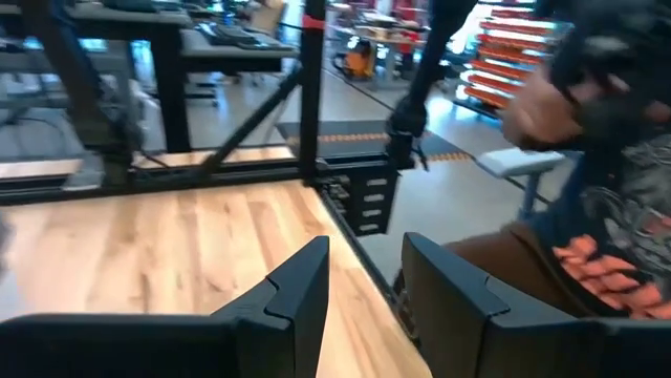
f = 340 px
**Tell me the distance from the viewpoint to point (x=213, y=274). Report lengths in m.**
approx. 0.506 m

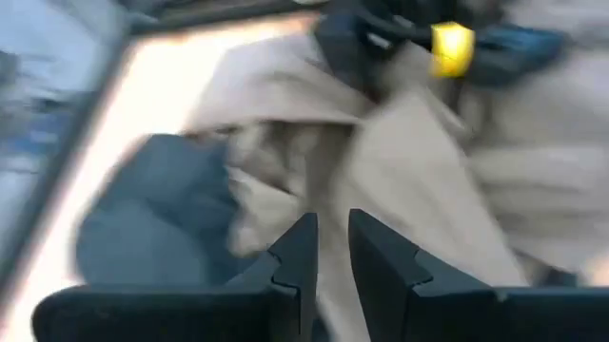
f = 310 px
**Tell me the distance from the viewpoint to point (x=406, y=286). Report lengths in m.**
approx. 0.061 m

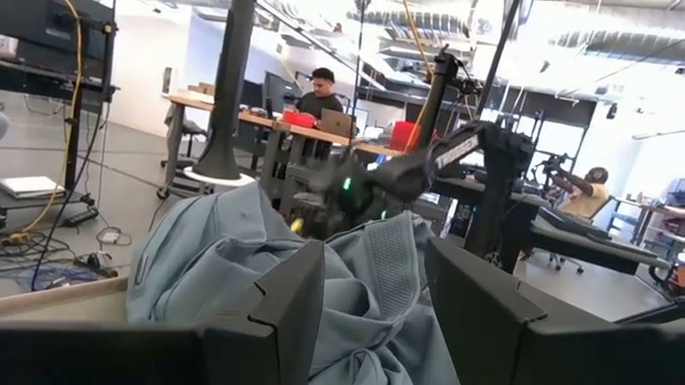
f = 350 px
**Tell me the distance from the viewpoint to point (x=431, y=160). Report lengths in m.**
approx. 0.539 m

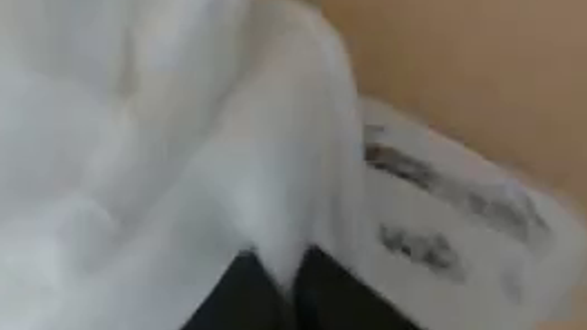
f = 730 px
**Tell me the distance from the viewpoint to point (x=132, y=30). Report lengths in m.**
approx. 0.101 m

